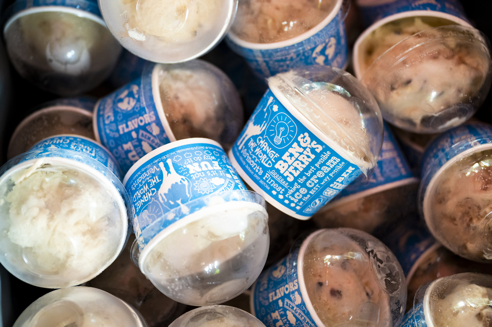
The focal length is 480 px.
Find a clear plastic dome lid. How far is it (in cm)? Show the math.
Location: (79, 309)
Endpoints: (24, 309), (140, 313)
Size in pixels = √((140 - 24)² + (313 - 309)²) = 116 px
Actual size ≈ 6.9 cm
Distance from the camera = focal length · actual size / size in pixels = 480 · 6.9 / 116 = 28.6 cm
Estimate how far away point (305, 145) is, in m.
0.297
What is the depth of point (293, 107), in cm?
29.7
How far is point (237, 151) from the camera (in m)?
0.335
